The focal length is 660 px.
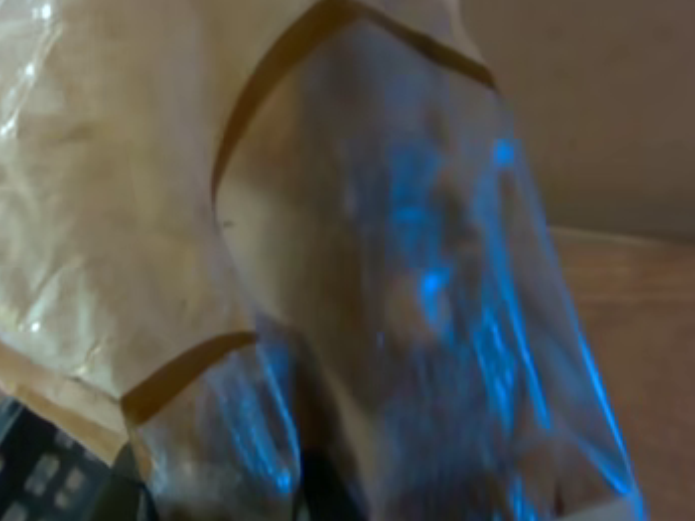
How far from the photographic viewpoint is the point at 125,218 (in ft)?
0.268

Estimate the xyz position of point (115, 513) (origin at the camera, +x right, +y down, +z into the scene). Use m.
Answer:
(-0.024, 0.026, 0.064)

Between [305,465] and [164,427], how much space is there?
17 millimetres

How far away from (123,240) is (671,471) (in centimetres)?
34.6

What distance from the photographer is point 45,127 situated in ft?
0.269

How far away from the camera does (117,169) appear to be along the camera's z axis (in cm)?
8.2

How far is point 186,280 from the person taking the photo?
0.081 metres

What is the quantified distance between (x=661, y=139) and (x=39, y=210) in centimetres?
33.8

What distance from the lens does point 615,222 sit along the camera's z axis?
458mm

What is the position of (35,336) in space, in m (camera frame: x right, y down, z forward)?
(-0.041, 0.010, 0.082)

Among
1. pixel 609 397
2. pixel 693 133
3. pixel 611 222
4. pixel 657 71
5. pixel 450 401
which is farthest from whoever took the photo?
pixel 611 222

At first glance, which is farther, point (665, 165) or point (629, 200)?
point (629, 200)

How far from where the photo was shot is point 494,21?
329 mm

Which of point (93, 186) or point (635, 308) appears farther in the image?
point (635, 308)

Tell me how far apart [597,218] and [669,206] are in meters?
0.063

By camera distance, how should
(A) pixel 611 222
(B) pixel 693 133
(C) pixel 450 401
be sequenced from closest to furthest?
(C) pixel 450 401, (B) pixel 693 133, (A) pixel 611 222

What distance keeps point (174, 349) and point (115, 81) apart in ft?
0.120

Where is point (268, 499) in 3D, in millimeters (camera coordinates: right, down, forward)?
(-9, 27, 74)

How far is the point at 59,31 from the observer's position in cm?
8.4

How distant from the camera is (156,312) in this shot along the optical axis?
8.0 cm

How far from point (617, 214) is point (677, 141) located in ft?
0.339

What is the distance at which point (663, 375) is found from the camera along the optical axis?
1.273ft

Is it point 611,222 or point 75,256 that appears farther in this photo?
point 611,222
